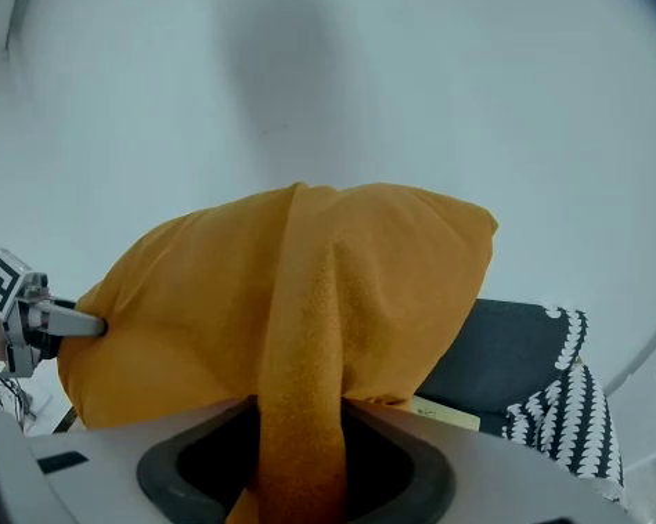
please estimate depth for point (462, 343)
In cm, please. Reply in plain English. From the viewpoint of this photo, point (462, 343) is 41 centimetres away.
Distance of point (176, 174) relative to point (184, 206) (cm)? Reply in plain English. Measured in 3D, the distance from point (184, 206) to point (176, 174) is 10 centimetres.
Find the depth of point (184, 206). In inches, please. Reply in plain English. The depth of point (184, 206) is 21 inches.
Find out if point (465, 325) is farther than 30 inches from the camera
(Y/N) N
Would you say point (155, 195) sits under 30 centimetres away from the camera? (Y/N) N
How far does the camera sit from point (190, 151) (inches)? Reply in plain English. Point (190, 151) sits 17 inches from the camera.
